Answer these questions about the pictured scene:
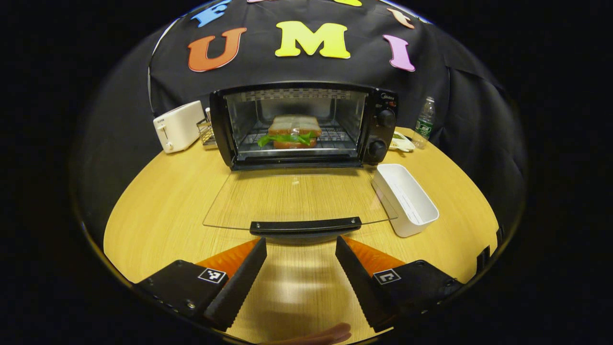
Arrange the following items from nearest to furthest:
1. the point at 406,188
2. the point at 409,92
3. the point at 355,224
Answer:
the point at 355,224 < the point at 406,188 < the point at 409,92

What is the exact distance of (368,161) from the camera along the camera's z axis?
0.968 ft

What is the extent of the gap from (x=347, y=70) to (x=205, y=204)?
735 millimetres

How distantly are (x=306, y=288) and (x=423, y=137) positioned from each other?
0.547 metres

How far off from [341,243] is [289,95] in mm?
238

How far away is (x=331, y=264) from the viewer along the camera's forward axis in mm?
164

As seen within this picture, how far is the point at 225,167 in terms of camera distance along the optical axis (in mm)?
325

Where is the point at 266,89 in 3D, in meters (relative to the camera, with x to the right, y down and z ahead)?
(-0.057, -0.149, 0.192)

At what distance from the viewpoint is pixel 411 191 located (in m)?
0.227

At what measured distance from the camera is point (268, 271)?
154 millimetres

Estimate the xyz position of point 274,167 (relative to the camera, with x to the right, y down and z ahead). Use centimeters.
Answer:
(-5.8, -1.9, 29.0)

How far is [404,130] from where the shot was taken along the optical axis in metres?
0.565

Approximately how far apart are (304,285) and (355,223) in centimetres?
10.8

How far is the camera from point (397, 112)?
0.217 metres

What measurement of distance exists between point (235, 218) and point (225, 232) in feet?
0.106

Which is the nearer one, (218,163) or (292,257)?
(292,257)

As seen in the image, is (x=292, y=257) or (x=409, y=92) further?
(x=409, y=92)

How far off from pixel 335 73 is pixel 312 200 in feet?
2.003

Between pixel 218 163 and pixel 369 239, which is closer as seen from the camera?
pixel 369 239

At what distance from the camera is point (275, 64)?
47.3cm

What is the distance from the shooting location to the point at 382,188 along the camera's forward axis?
0.236m

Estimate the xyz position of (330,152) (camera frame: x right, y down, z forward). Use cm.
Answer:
(5.1, -5.2, 28.8)

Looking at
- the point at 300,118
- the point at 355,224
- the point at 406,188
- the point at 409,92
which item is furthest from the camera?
the point at 409,92
